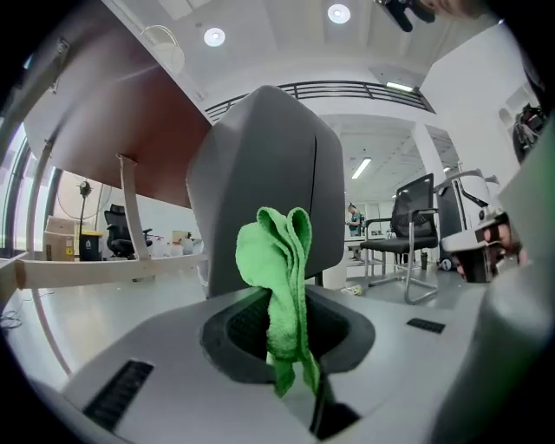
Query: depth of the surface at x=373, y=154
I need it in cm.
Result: 297.6 cm.
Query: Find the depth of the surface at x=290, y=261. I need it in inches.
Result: 3.3 in.
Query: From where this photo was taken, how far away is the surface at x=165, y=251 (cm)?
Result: 190.4 cm.
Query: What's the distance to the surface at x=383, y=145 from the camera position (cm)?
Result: 251.5 cm.
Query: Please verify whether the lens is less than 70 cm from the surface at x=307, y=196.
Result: Yes.
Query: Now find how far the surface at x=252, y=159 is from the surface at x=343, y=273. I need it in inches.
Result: 52.2 in.
